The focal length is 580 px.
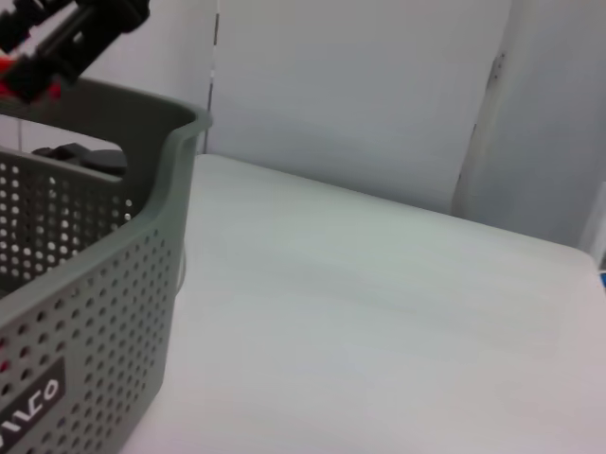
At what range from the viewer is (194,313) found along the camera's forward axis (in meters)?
0.500

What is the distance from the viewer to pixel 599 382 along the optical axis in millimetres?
505

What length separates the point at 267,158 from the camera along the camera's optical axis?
90.8cm

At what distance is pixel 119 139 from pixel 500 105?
2.060 feet

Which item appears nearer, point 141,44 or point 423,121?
point 141,44

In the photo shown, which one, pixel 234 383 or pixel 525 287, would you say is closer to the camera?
pixel 234 383

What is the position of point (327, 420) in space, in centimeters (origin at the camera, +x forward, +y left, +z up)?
(40.6, -2.1, -13.3)

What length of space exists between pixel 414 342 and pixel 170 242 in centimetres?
27.2

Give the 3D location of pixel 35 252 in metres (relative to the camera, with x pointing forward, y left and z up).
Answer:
(0.427, 0.192, -0.015)

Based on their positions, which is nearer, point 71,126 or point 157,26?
point 71,126

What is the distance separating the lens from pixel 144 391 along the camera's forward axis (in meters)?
0.353

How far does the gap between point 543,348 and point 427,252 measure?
0.641 feet

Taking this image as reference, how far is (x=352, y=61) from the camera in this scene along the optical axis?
83.1 centimetres

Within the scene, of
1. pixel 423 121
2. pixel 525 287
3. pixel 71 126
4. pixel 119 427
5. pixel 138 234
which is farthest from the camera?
pixel 423 121

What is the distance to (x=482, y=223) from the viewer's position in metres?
0.908

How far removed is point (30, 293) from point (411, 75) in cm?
70.8

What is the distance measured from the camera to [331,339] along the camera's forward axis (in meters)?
0.499

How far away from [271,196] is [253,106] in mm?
175

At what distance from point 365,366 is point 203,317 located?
0.144 meters

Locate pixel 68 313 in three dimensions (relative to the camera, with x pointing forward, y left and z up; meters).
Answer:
(0.240, 0.094, -0.034)

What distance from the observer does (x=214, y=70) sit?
876 mm

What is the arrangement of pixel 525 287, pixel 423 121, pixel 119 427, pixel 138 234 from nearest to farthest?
pixel 138 234 → pixel 119 427 → pixel 525 287 → pixel 423 121

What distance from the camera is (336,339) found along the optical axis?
19.69 inches
